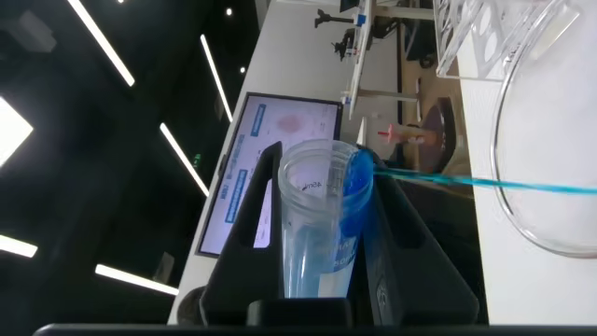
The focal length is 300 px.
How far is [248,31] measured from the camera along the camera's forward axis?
531.7cm

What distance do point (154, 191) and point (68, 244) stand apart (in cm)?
125.9

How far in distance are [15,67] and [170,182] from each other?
7.653 feet

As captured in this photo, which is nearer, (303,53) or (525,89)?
(525,89)

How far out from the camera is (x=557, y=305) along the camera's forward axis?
0.670ft

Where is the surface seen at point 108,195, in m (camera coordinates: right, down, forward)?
(-2.500, 0.384, 4.051)

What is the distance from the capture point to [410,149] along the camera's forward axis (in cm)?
322.9

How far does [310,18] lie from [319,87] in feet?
4.108

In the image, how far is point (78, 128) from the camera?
11.998 feet

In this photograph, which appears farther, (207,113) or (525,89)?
(207,113)

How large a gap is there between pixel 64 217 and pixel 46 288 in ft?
2.875

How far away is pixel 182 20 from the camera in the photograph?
15.308 ft

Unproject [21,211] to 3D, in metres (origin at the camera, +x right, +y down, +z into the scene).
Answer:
(-3.032, 0.494, 3.331)

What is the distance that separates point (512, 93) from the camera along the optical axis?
285 millimetres

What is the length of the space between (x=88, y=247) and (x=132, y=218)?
25.79 inches

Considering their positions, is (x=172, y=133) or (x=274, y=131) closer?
(x=274, y=131)

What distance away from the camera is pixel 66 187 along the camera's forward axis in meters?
3.617

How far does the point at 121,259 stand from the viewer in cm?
428.0

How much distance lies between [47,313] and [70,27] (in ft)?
11.209

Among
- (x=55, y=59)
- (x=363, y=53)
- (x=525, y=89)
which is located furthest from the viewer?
(x=55, y=59)

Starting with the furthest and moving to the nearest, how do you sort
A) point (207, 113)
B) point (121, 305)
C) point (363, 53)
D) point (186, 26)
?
point (207, 113), point (186, 26), point (121, 305), point (363, 53)

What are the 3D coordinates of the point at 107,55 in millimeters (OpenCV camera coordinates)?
(-2364, -1419, 3802)

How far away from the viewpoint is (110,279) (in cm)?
417.9
